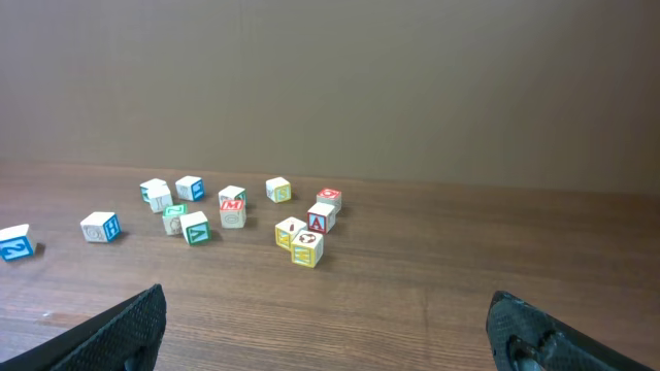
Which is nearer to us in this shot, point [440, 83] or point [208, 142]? point [440, 83]
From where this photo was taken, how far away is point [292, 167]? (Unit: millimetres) 649 millimeters
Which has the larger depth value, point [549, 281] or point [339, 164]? point [339, 164]
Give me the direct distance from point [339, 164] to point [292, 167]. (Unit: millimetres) 92 millimeters
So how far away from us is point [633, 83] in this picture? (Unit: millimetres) 516 millimeters
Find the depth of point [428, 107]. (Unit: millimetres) 570 millimeters
